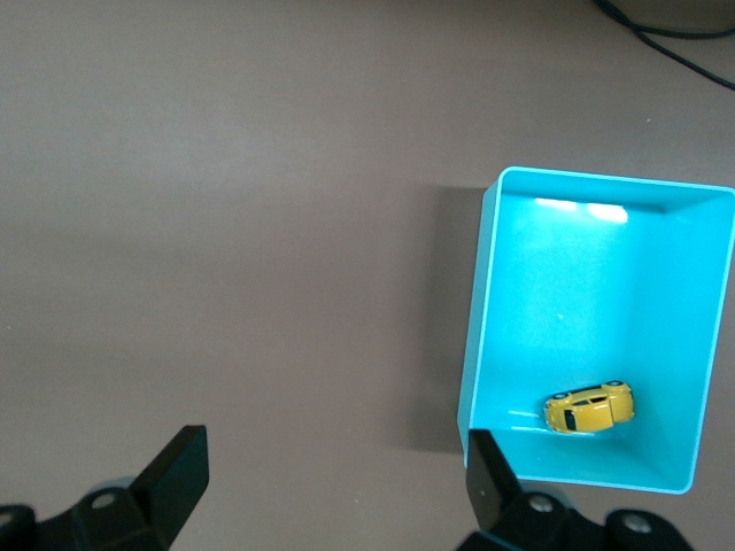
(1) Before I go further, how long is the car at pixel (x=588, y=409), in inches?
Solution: The longest side of the car at pixel (x=588, y=409) is approximately 4.2 in.
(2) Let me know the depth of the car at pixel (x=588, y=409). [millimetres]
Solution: The estimated depth of the car at pixel (x=588, y=409) from the camera is 521 mm.
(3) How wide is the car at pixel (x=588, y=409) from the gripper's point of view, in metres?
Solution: The car at pixel (x=588, y=409) is approximately 0.049 m in width.
